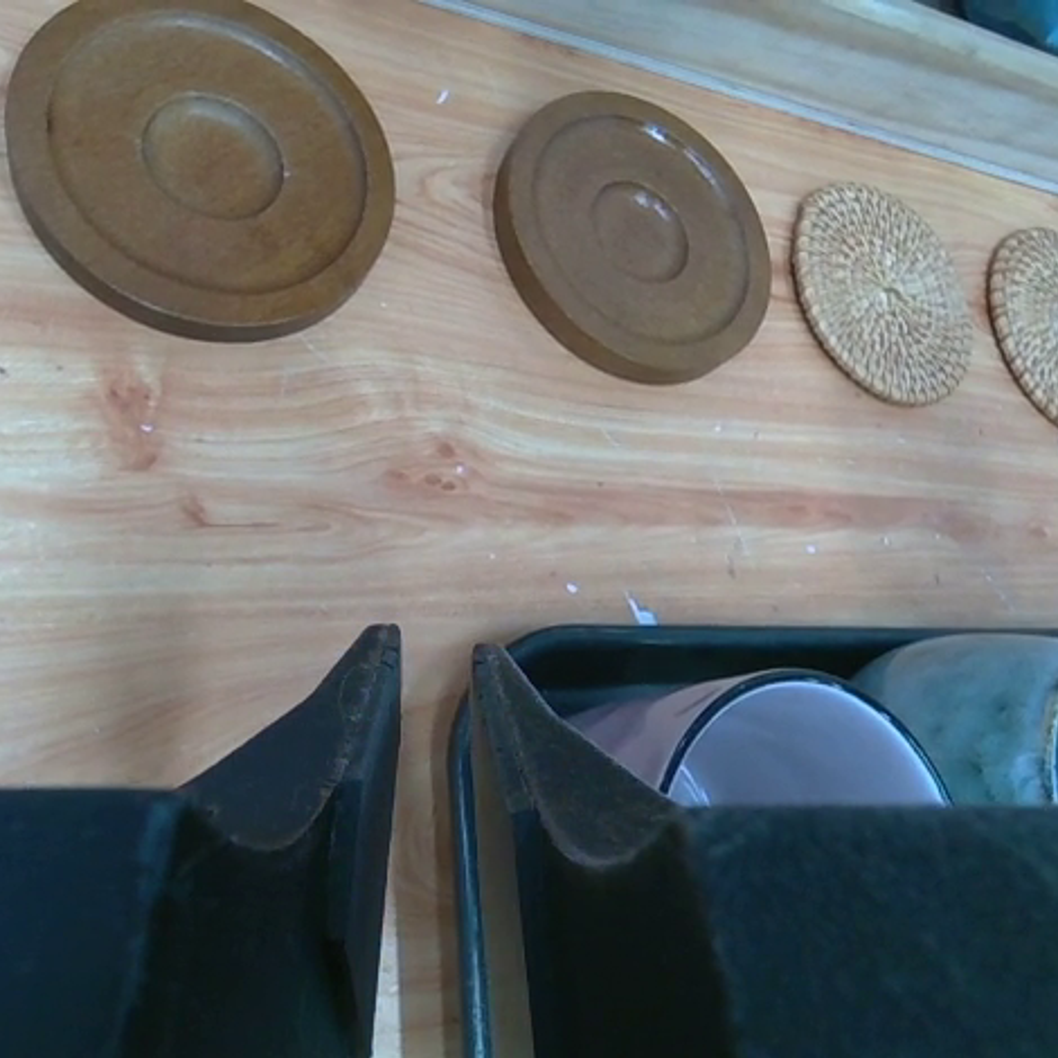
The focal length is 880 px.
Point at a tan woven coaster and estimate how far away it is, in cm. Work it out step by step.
Location: (881, 293)
Opposite edges: (844, 186), (916, 404)
Apparent span = √((916 − 844)² + (404 − 186)²) = 230 px
True span ≈ 9.7 cm
Depth = focal length × true span / apparent span = 880 × 9.7 / 230 = 37.1 cm
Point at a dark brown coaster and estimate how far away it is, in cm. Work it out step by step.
Location: (201, 163)
Opposite edges: (12, 169), (390, 169)
Apparent span = 390 − 12 = 378 px
True span ≈ 10.7 cm
Depth = focal length × true span / apparent span = 880 × 10.7 / 378 = 24.9 cm
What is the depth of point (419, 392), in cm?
27.0
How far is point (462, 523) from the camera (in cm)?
26.6
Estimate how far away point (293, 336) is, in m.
0.258
